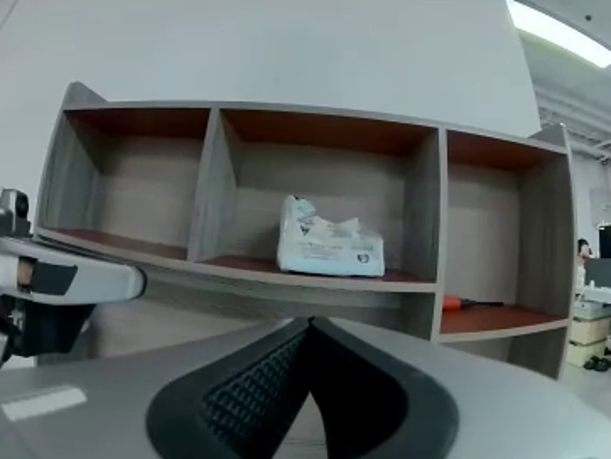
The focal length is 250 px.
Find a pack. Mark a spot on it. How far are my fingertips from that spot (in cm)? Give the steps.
Where the fingertips would meet: pixel (301, 315), depth ≈ 10.7 cm
Pack: pixel (329, 240), depth ≈ 31.9 cm
Ahead = object depth - fingertip depth = 31.9 - 10.7 = 21.2 cm
Right of the fingertips ≈ 2.4 cm
Down from the fingertips ≈ 0.4 cm
Total distance = √(ahead² + right² + down²) = √(21.2² + 2.4² + 0.4²) = 21.3 cm
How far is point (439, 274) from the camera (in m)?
0.288
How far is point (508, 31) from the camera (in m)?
0.518
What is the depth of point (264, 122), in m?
0.359
